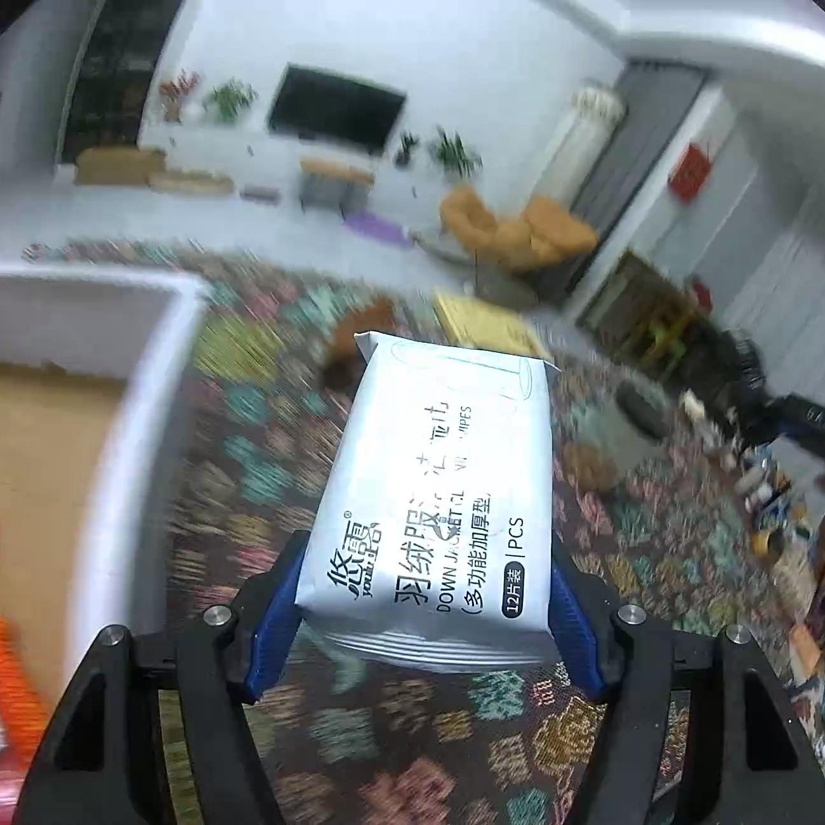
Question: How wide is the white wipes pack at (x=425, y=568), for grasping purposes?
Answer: 6.2 cm

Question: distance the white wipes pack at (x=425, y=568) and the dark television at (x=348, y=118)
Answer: 289.6 cm

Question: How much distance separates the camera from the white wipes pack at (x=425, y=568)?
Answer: 9.2 cm

